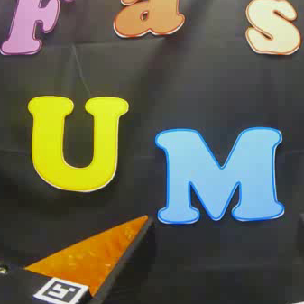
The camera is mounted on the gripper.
What's the depth to point (14, 227)?
A. 1.381 meters
B. 0.589 meters
C. 0.902 meters
D. 0.385 meters
Answer: C
what's the real distance point (31, 8) to point (140, 177)
A. 0.838 meters
B. 0.534 meters
C. 1.315 meters
Answer: A
Which has the lower depth value, point (120, 71) or point (263, 179)?
A. point (120, 71)
B. point (263, 179)
Answer: B
Please report the distance between the lens and point (31, 8).
A. 4.399 meters
B. 0.454 meters
C. 0.968 meters
D. 2.064 meters
Answer: C
Please report the distance between the lens and point (140, 177).
A. 1.661 meters
B. 0.417 meters
C. 3.316 meters
D. 0.832 meters
Answer: D
Distance of point (166, 1) from the lens?
A. 0.286 meters
B. 0.504 meters
C. 0.162 meters
D. 0.889 meters
Answer: D
Could you estimate how far point (144, 98) is from the camera?
A. 1.859 meters
B. 0.182 meters
C. 0.395 meters
D. 0.856 meters
Answer: D
